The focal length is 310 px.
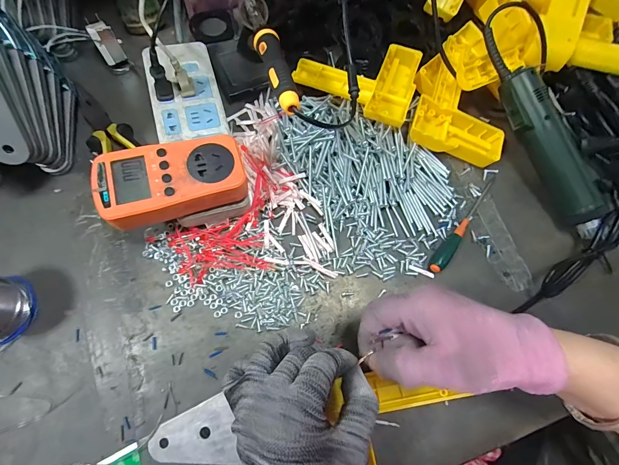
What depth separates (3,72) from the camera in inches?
10.50

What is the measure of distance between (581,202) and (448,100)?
19.1cm

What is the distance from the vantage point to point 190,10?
415mm

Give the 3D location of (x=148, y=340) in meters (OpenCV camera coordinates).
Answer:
(-0.159, 0.106, 0.301)

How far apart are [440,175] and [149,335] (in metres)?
0.369

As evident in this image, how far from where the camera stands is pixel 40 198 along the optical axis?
1.120 feet

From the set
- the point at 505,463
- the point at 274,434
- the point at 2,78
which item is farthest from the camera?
the point at 505,463

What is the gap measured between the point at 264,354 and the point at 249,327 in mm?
85

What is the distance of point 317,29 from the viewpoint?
16.23 inches

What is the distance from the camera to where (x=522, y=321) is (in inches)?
8.56

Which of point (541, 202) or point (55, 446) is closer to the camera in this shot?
point (55, 446)

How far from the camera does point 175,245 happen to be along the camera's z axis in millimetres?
326

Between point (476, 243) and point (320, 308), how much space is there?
19.9cm

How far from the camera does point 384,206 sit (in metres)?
0.355

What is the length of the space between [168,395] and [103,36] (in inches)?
16.45

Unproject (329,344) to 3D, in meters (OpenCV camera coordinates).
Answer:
(0.021, 0.115, 0.314)

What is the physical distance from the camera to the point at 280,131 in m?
0.369

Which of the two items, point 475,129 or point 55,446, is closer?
point 55,446

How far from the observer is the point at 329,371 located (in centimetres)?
20.3

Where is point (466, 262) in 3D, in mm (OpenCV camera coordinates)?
(180, 34, 351)

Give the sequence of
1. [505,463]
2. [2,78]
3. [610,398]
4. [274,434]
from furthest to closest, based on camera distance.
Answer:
[505,463] → [2,78] → [610,398] → [274,434]

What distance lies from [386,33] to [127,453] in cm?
56.0

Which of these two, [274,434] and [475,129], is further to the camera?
[475,129]
